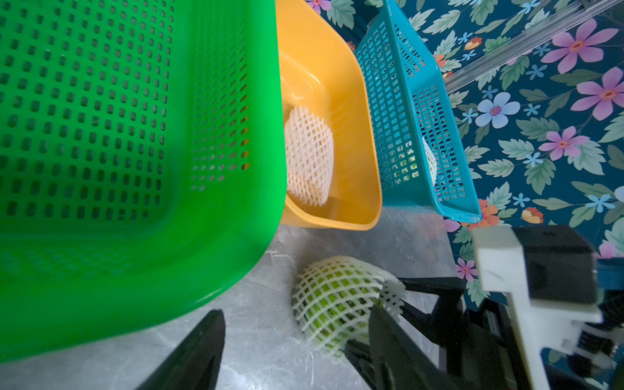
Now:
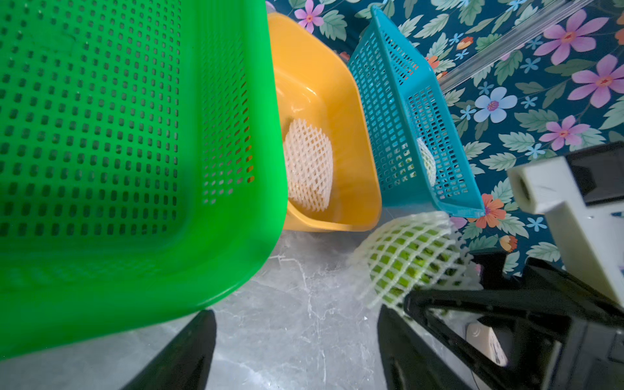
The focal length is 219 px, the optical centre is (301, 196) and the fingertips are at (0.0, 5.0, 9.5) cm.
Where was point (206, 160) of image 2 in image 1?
[197, 141]
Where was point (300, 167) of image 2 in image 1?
[299, 158]
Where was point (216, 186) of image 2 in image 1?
[207, 172]
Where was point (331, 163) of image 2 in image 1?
[332, 157]
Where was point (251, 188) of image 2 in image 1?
[246, 179]
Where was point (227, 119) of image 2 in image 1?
[223, 98]
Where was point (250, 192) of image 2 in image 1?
[245, 182]
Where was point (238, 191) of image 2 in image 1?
[231, 179]
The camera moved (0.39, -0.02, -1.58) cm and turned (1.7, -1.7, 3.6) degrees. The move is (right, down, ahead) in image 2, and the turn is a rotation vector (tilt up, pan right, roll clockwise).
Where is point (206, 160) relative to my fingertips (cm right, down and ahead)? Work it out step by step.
Same point in image 1: (197, 141)
Lens distortion: small
With the camera's turn undone = (197, 141) rotated by (-1.7, 1.7, -3.6) degrees = (203, 155)
Shift in y = 155 - 160 = -5 px, too small to triangulate
Depth by eye ≈ 18.9 cm
Right of the camera ≈ -8.2 cm
Down from the camera ≈ -2.9 cm
From the fingertips = (right, down, depth) - fingertips = (-8.2, -2.9, 18.9) - (0.0, 5.0, 9.5) = (-8.2, -7.9, 9.4) cm
If I closed now, would that point be between the fingertips? no
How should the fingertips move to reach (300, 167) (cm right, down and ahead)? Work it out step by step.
Same point in image 1: (299, 158)
Lens distortion: small
With the camera's turn undone = (299, 158) rotated by (-1.7, 1.7, -3.6) degrees = (303, 165)
Shift in x = 303 - 300 = 3 px, too small to triangulate
Depth by eye ≈ 24.5 cm
Right of the camera ≈ -0.2 cm
Down from the camera ≈ -3.0 cm
From the fingertips = (right, down, depth) - fingertips = (-0.2, -3.0, 24.5) - (0.0, 5.0, 9.5) = (-0.2, -8.0, 15.0) cm
If I closed now, would that point be between the fingertips? no
